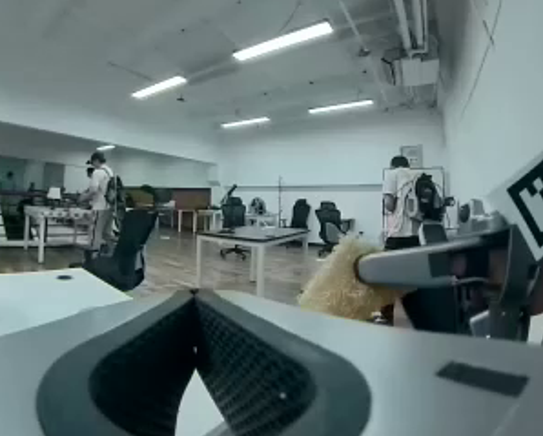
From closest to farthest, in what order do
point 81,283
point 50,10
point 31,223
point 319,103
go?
1. point 81,283
2. point 50,10
3. point 31,223
4. point 319,103

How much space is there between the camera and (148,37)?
3364 millimetres

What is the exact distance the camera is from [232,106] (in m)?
5.993

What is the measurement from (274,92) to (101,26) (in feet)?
11.935

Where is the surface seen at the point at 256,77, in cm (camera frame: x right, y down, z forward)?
(-18.8, -259.6, 474.3)

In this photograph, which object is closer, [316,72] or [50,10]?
[50,10]

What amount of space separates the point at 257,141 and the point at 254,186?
3.622 ft

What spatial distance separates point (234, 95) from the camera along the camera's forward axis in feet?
17.880

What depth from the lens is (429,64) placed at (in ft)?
10.671

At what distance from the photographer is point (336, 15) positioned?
3.254 meters

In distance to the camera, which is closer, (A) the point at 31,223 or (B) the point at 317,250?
(A) the point at 31,223

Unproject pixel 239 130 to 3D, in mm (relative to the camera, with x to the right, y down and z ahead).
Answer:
(-728, -2144, 6553)

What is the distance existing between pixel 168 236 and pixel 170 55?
4170mm

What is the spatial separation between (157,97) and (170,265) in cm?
380.8

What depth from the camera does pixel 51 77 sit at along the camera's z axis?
3.427 meters

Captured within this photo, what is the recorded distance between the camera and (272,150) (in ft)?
21.129

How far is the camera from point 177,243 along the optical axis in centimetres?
604.3

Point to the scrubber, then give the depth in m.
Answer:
(345,280), 0.251 m
